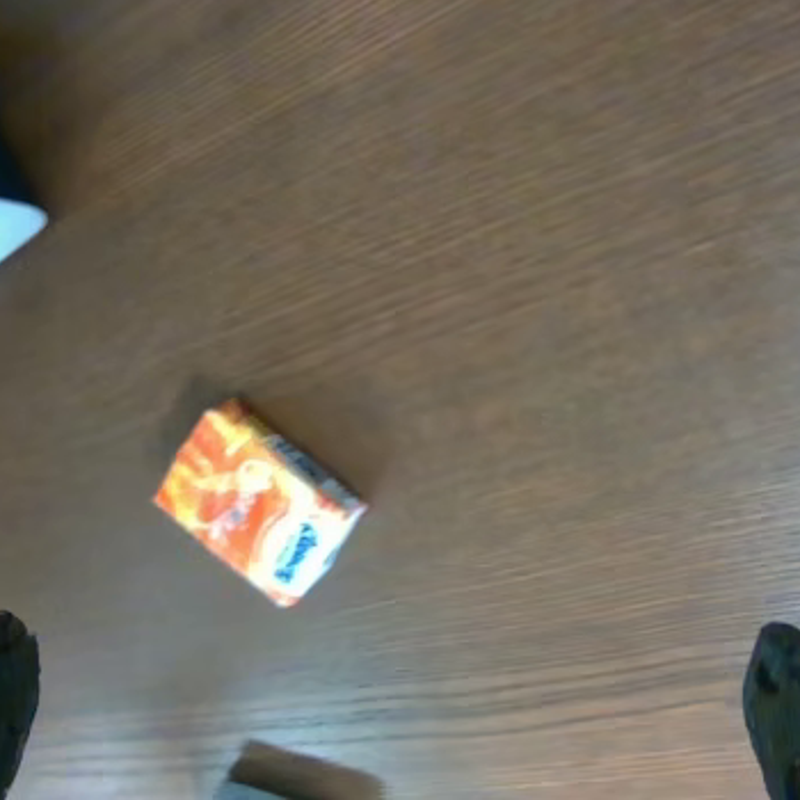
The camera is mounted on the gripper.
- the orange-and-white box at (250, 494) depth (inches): 11.8
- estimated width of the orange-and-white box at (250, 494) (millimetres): 78
